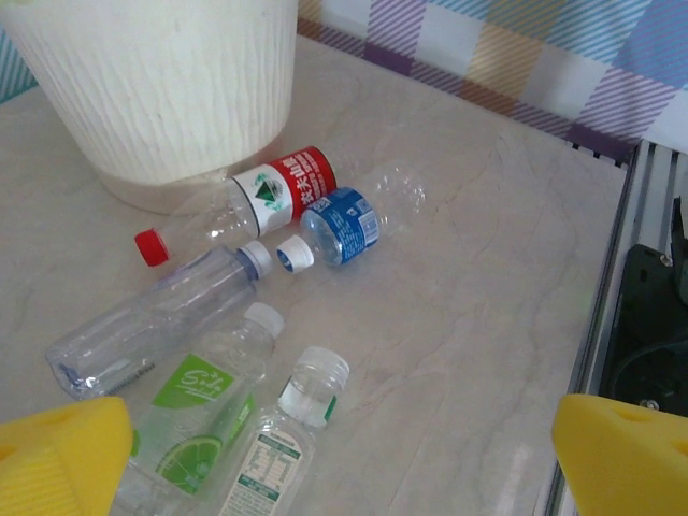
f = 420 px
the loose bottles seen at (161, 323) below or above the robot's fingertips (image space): above
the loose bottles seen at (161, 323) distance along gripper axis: 7.9 in
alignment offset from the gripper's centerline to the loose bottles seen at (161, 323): 5.3 in left; 4.4 in down
